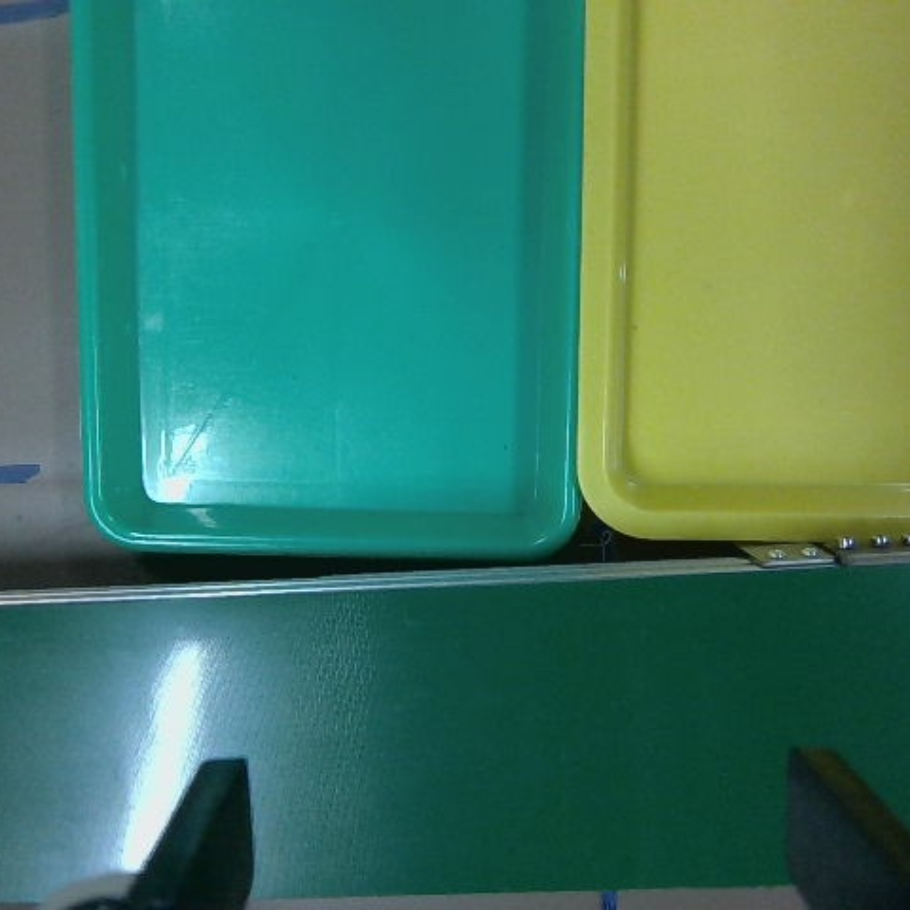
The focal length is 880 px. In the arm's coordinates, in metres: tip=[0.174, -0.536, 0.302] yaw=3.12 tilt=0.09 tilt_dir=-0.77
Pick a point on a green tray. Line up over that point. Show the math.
Green tray: at (327, 188)
Going straight down, the gripper lands at: (510, 541)
Gap right in the image ≈ -0.090 m
Gap up in the image ≈ 0.180 m
Image right, in the arm's axes = (cos(yaw), sin(yaw)) = (cos(3.12), sin(3.12)) = (-1.000, 0.022)
Image up, in the arm's axes = (-sin(yaw), cos(yaw)) = (-0.022, -1.000)
Move = gap right × image right + gap up × image up = -0.090 × (-1.000, 0.022) + 0.180 × (-0.022, -1.000) = (0.086, -0.182) m
New position = tip + move = (0.174, -0.536) + (0.086, -0.182) = (0.260, -0.718) m
Distance to move = √(0.086² + (-0.182)²) = 0.201 m
Lined up before the move (within 0.02 m)? 0.201 ≥ 0.02, so no
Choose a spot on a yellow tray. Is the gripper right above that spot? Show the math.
Yellow tray: at (816, 349)
Going straight down, the gripper lands at: (510, 541)
Gap right in the image ≈ 0.155 m
Gap up in the image ≈ 0.092 m
Image right, in the arm's axes = (cos(yaw), sin(yaw)) = (cos(3.12), sin(3.12)) = (-1.000, 0.022)
Image up, in the arm's axes = (-sin(yaw), cos(yaw)) = (-0.022, -1.000)
Move = gap right × image right + gap up × image up = 0.155 × (-1.000, 0.022) + 0.092 × (-0.022, -1.000) = (-0.157, -0.089) m
New position = tip + move = (0.174, -0.536) + (-0.157, -0.089) = (0.017, -0.625) m
Distance to move = √((-0.157)² + (-0.089)²) = 0.180 m
Lined up (within 0.02 m)? 0.180 ≥ 0.02, so no
